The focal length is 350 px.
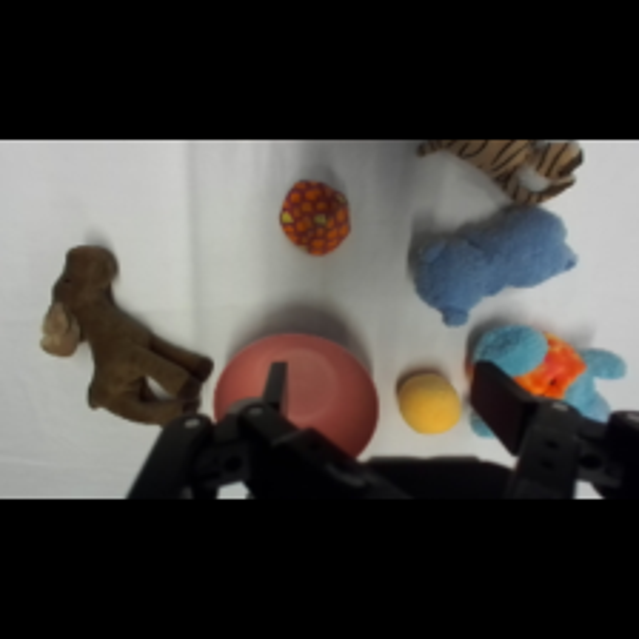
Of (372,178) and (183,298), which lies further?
(183,298)

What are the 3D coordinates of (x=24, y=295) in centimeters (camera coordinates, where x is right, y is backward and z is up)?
(-33.7, -39.2, 3.3)

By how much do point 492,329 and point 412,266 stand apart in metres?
0.122

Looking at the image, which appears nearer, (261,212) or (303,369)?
(261,212)

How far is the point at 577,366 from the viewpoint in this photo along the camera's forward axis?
0.350 metres

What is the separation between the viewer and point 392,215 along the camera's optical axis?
0.363 m

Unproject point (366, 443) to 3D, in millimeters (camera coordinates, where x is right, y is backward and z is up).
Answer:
(50, -375, -131)

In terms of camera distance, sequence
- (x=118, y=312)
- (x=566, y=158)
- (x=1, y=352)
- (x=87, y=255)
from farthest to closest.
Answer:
1. (x=1, y=352)
2. (x=118, y=312)
3. (x=87, y=255)
4. (x=566, y=158)

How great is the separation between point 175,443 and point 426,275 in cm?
27.5

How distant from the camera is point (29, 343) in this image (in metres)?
0.411

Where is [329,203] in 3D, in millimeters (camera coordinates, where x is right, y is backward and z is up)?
(8, -316, 110)

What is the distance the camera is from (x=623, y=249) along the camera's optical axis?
0.372 m

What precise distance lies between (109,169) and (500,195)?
40.1 cm

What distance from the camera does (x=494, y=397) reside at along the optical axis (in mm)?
132

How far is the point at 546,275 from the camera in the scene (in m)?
0.331

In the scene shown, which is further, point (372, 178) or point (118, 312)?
point (118, 312)

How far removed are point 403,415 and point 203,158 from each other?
1.145 ft

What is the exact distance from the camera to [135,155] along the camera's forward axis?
0.347 metres

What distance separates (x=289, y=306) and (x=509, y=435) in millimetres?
295

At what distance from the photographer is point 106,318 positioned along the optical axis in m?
0.361

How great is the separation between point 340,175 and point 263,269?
12.7cm

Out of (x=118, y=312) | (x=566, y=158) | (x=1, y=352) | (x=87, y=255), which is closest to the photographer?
(x=566, y=158)

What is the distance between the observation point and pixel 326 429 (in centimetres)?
42.6
